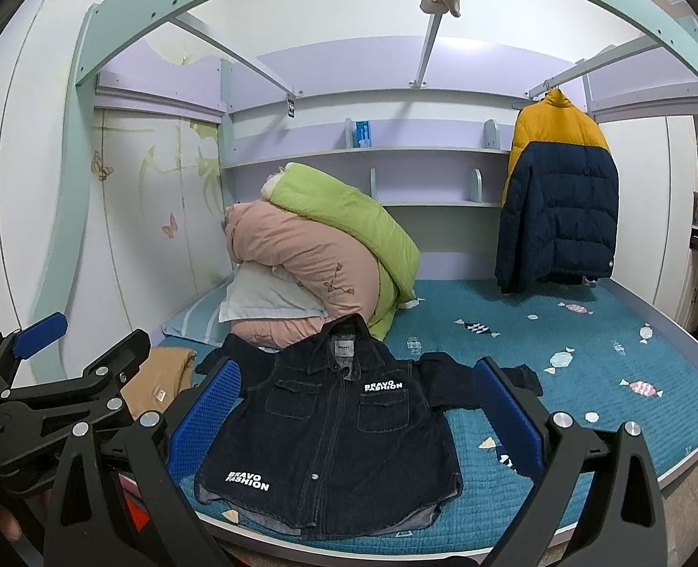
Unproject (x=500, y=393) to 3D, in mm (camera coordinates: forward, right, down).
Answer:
(84, 52, 38)

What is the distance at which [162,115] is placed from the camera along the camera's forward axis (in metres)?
0.757

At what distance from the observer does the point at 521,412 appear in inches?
2.81

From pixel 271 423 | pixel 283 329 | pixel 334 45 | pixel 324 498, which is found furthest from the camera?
pixel 334 45

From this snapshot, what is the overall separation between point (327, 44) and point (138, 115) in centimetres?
87.7

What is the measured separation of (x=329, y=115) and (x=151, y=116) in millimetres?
773

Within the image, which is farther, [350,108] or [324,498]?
[350,108]

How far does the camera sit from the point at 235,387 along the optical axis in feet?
0.347

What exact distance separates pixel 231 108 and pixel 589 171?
159.4 cm

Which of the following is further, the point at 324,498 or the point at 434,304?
the point at 434,304

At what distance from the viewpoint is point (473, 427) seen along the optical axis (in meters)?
0.519

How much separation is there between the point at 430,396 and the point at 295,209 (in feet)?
2.076

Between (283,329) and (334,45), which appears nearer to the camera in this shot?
(283,329)

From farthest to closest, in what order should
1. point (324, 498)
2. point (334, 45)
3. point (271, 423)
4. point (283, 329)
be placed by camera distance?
point (334, 45), point (283, 329), point (271, 423), point (324, 498)

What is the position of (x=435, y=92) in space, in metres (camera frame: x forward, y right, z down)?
(1.035, 0.382, -0.856)

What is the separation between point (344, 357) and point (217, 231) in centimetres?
88.7

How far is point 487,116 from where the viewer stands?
40.51 inches

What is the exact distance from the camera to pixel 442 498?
1.140ft

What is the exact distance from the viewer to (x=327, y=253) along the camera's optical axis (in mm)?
792

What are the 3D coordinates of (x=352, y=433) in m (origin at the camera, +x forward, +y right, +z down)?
(0.534, 0.006, 0.308)

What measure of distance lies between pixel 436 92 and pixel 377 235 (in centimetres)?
78.4

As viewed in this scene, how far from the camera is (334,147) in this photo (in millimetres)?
1165

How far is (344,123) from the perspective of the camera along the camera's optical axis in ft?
3.714
